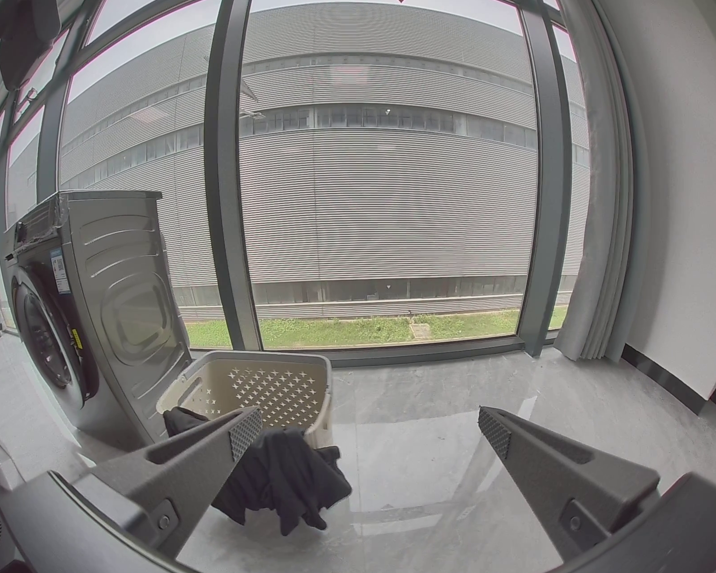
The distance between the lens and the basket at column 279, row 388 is 60.2cm.
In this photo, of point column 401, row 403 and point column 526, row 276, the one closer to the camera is point column 401, row 403.
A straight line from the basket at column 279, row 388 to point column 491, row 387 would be 85.1cm long.
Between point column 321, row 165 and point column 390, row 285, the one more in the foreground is point column 321, row 165.
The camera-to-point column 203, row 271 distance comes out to 97.4cm.
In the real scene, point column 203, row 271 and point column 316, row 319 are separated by 58.2cm, point to point.
